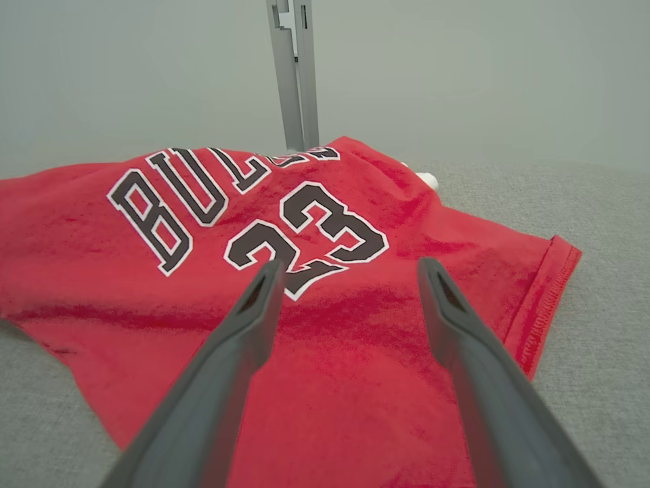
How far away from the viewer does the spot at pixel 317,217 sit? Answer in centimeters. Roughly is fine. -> Roughly 24 centimeters
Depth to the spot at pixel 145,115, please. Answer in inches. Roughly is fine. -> Roughly 30 inches
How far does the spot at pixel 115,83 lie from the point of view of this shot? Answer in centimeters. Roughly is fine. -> Roughly 72 centimeters
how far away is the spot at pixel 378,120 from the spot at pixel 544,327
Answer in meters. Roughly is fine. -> Roughly 0.57 meters
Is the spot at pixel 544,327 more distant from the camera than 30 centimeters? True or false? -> False
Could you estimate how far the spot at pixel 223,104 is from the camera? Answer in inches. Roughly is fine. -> Roughly 28 inches
